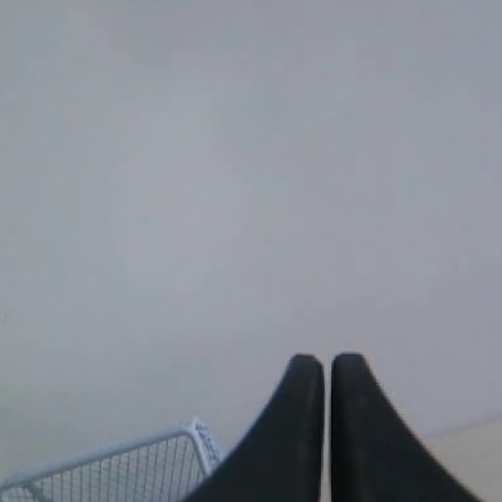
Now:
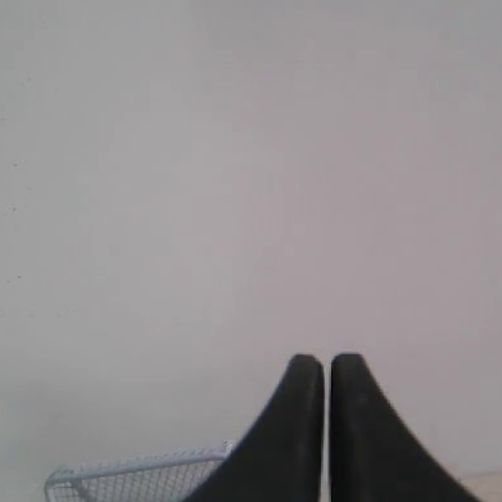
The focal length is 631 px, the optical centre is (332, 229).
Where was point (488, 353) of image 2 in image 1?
[456, 288]
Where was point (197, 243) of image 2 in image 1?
[139, 212]
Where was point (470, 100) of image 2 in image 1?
[396, 25]
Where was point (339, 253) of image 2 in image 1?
[287, 203]
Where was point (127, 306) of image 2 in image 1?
[75, 289]
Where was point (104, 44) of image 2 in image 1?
[17, 15]
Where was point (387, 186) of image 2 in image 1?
[326, 125]
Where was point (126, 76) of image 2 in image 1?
[43, 46]
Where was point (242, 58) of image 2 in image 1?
[158, 11]
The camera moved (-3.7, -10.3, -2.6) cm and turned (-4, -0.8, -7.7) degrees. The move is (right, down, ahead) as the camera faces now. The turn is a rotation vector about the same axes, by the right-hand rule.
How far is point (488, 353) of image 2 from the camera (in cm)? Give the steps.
In image 1: (456, 288)
Lens distortion: small
Without the rotation = (456, 288) rotated by (4, 0.8, 7.7) degrees = (458, 261)
Shift in y = 261 − 353 = -92 px
Pixels from centre = 261 − 229 = 32 px
Depth = (focal length × move down − pixels from centre × move ahead) ÷ shift = (631 × (-10.3) − 32 × (-2.6)) ÷ (-92) = (-6499.3 − (-83.2)) ÷ (-92) = -6416.1 ÷ (-92) = 69.7 cm
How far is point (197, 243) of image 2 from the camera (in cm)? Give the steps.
In image 1: (139, 212)
Lens distortion: small
Without the rotation = (139, 212) rotated by (4, 0.8, 7.7) degrees = (154, 143)
Shift in y = 143 − 243 = -100 px
Pixels from centre = 143 − 229 = -86 px
Depth = (focal length × move down − pixels from centre × move ahead) ÷ shift = (631 × (-10.3) − (-86) × (-2.6)) ÷ (-100) = (-6499.3 − 223.6) ÷ (-100) = -6722.9 ÷ (-100) = 67.2 cm
